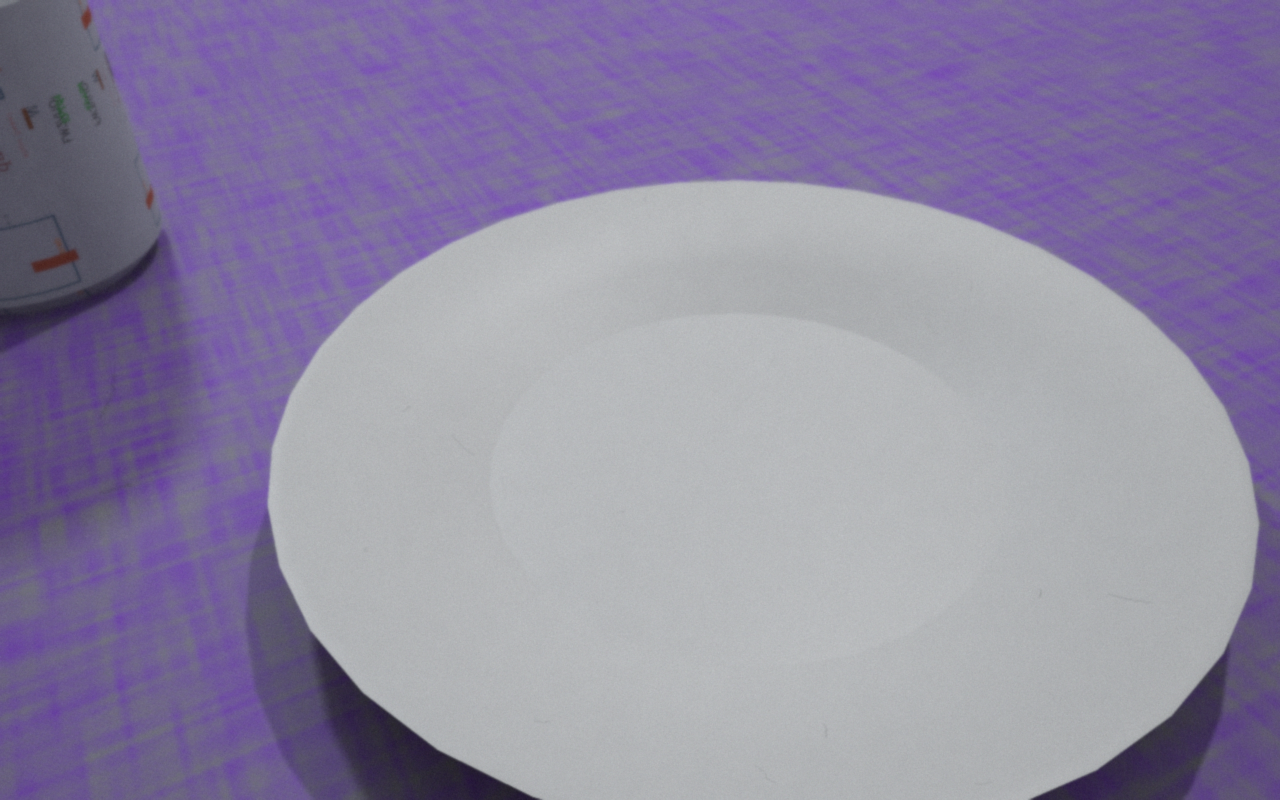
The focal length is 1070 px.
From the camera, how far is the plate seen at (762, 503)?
approx. 225 mm
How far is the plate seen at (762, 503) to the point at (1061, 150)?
approx. 203 mm
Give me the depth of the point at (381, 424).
approx. 233 mm
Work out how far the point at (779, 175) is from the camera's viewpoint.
approx. 346 mm
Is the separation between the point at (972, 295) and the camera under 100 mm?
no
